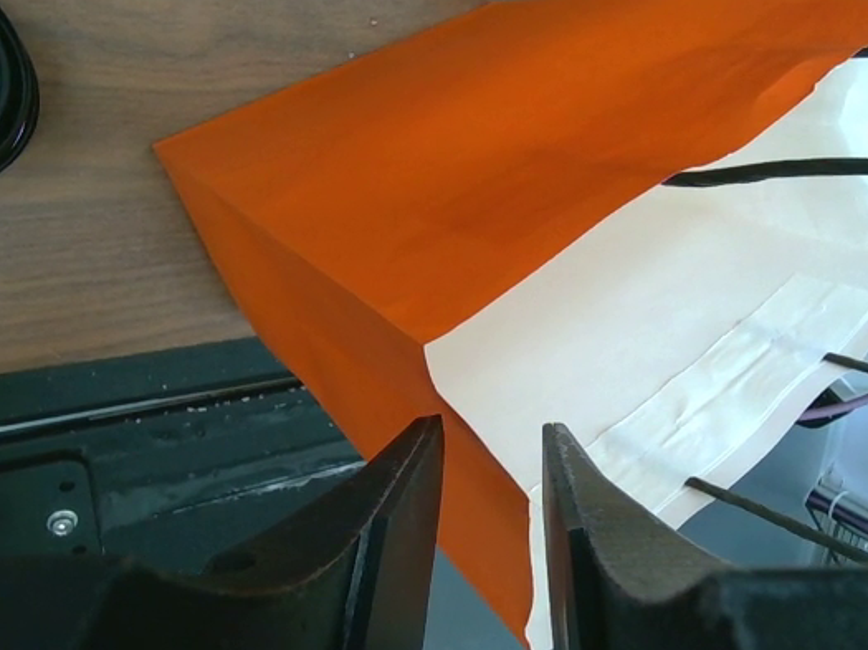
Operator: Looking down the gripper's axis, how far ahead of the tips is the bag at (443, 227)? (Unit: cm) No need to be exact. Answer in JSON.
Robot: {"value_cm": 4}
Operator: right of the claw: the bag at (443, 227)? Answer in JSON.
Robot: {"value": false}
